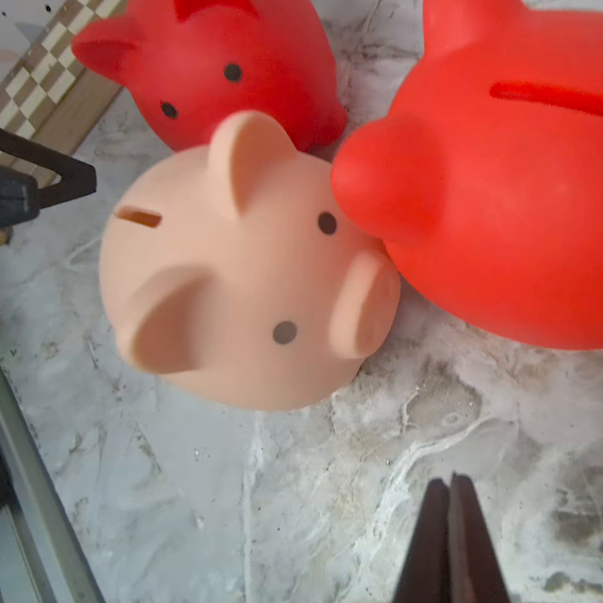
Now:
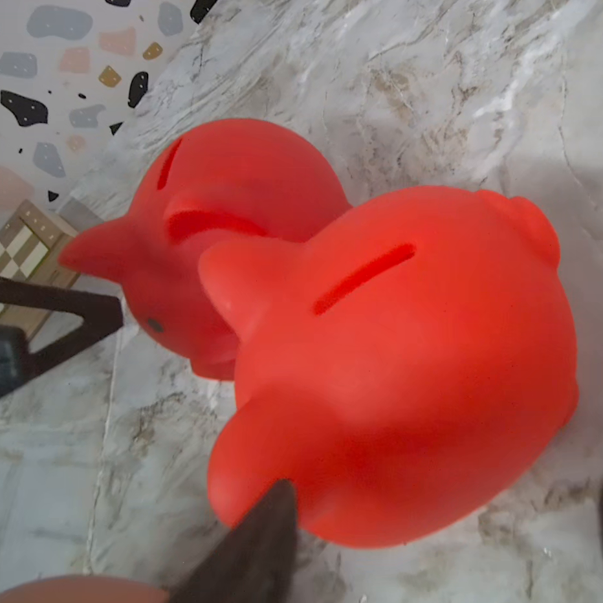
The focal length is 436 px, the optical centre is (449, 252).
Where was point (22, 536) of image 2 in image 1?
hidden
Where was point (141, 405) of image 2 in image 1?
hidden
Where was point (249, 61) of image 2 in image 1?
out of view
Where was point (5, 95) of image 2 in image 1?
out of view
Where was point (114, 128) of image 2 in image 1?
out of view
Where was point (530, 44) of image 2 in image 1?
out of view
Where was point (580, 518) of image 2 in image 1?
out of view
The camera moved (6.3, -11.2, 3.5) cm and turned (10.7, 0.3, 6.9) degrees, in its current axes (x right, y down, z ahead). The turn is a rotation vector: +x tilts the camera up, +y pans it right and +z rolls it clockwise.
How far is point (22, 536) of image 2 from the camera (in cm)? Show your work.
Same point in image 1: hidden, so can't triangulate
Estimated depth ≈ 27.1 cm
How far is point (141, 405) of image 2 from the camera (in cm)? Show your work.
Same point in image 1: hidden, so can't triangulate
Estimated depth ≈ 27.9 cm
